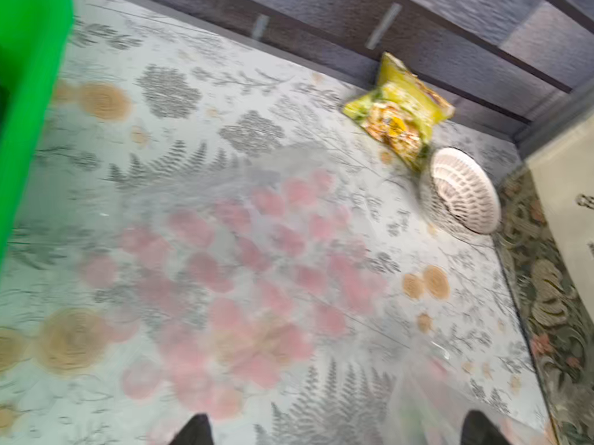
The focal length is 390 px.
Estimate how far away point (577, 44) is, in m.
0.606
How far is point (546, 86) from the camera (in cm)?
67.7
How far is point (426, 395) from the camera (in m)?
0.386
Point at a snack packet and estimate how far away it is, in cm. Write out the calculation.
Position in the image: (402, 111)
Endpoints: (379, 141), (424, 84)
Size in pixels = √((424 − 379)² + (141 − 84)²) = 73 px
Physical size ≈ 9.3 cm
Distance = focal length × physical size / size in pixels = 390 × 9.3 / 73 = 49.7 cm
